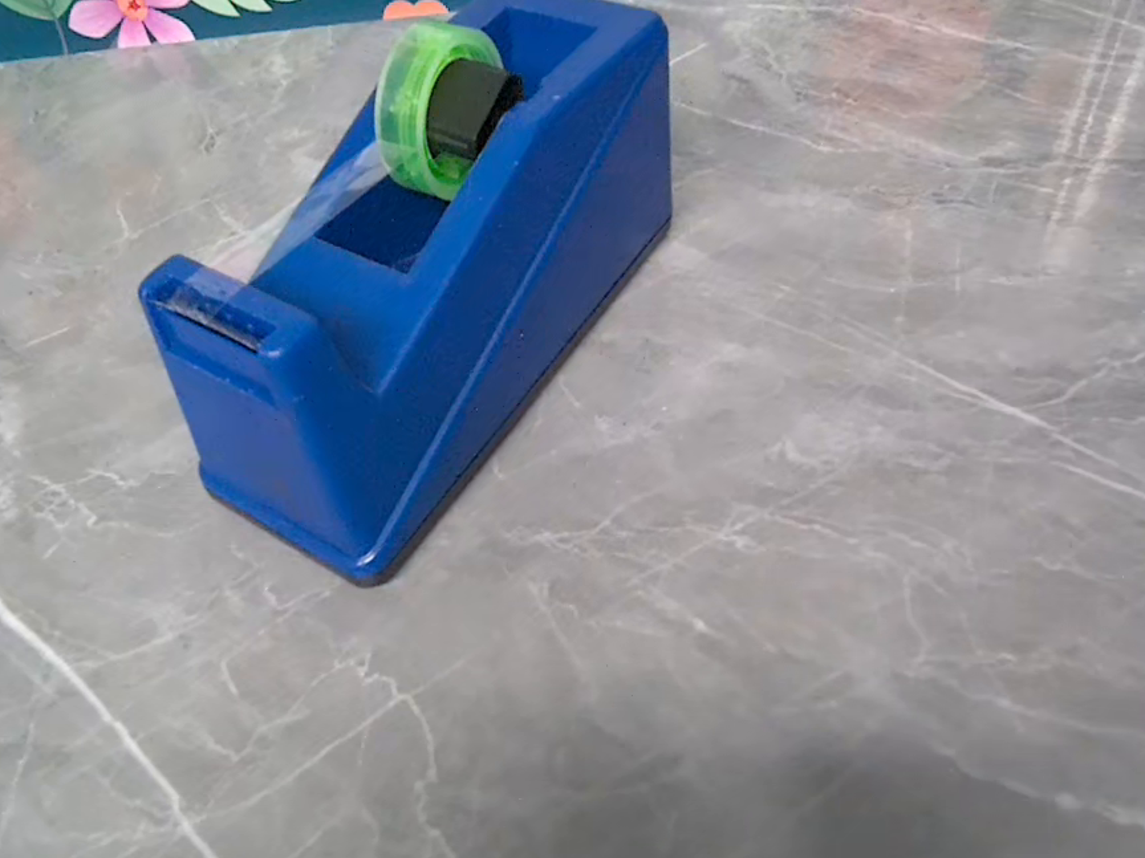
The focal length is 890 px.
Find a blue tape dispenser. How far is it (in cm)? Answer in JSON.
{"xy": [415, 292], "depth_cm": 20.0}
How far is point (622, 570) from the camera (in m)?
0.212
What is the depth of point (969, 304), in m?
0.260
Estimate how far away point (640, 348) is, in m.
0.258
